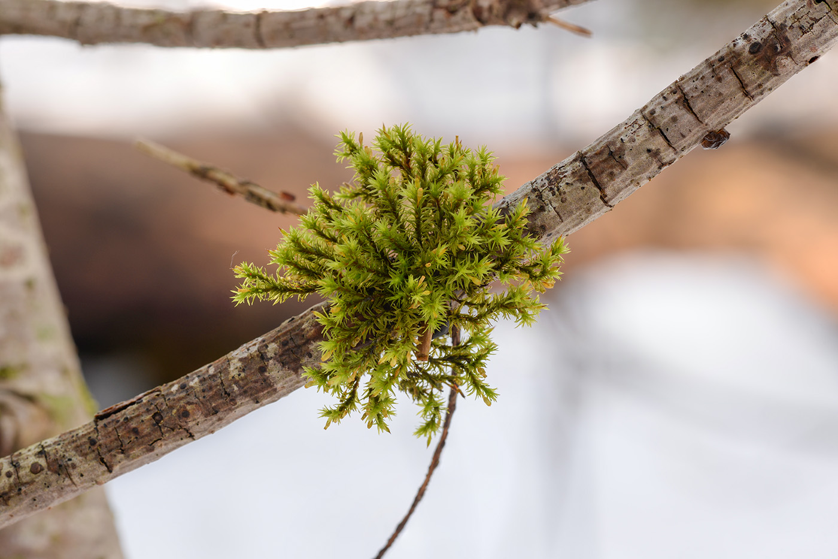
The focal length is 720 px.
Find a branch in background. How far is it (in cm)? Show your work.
Position in the image: (224, 179)
Opposite edges: (135, 144), (304, 212)
Apparent span = √((304 - 135)² + (212 - 144)²) = 182 px
Real span ≈ 2.5 cm
Distance from the camera = focal length × real span / apparent span = 720 × 2.5 / 182 = 9.9 cm
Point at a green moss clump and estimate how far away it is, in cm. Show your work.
Position in the image: (406, 274)
Opposite edges: (339, 420), (462, 145)
Apparent span = √((462 - 339)² + (420 - 145)²) = 301 px
Real span ≈ 2.8 cm
Distance from the camera = focal length × real span / apparent span = 720 × 2.8 / 301 = 6.7 cm
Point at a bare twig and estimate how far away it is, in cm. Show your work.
Position in the image: (436, 452)
Opposite edges: (380, 558), (459, 330)
Apparent span = √((459 - 380)² + (558 - 330)²) = 241 px
Real span ≈ 2.5 cm
Distance from the camera = focal length × real span / apparent span = 720 × 2.5 / 241 = 7.5 cm
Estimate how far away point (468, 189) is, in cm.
6.4
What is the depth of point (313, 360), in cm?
7.0
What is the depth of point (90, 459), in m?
0.076
